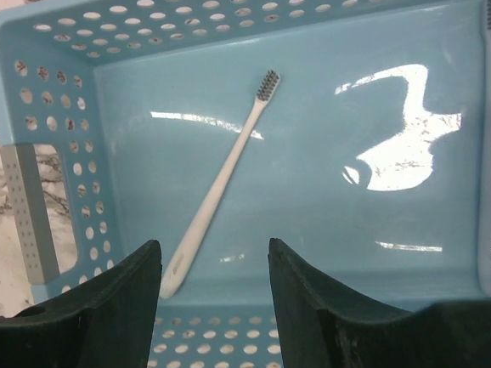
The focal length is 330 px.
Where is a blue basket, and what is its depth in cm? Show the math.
Pixel: (31, 211)
Edges: (10, 194), (479, 194)
Apparent size = 479 - 10 = 469 px
Actual size ≈ 28.5 cm
Distance from the camera = focal length * actual size / apparent size = 330 * 28.5 / 469 = 20.1 cm
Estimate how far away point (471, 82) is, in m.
0.204
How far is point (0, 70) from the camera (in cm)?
17.2
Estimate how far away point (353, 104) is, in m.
0.218
